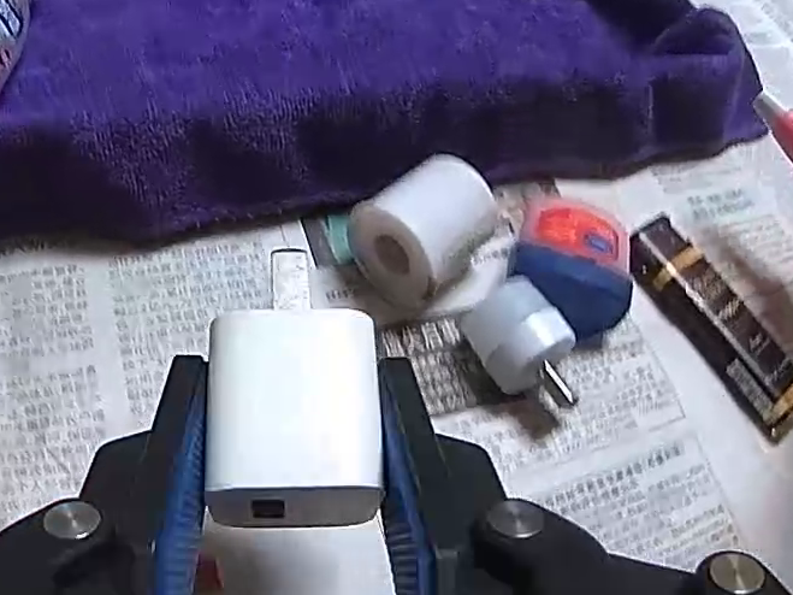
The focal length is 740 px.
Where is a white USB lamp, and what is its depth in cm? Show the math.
Position in the image: (518, 334)
Endpoints: (492, 381), (566, 321)
Size in the image = sqrt((566 - 492)^2 + (381 - 321)^2) = 95 px
Physical size: about 2.4 cm
Distance from the camera = focal length * physical size / size in the image = 740 * 2.4 / 95 = 18.7 cm
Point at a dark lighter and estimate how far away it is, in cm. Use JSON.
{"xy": [722, 324], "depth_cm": 19.2}
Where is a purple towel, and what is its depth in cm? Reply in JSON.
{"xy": [241, 64], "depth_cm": 25.1}
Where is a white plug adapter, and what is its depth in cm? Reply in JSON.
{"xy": [293, 414], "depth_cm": 10.0}
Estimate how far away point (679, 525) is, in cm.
15.9
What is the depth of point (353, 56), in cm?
26.2
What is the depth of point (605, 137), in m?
0.230
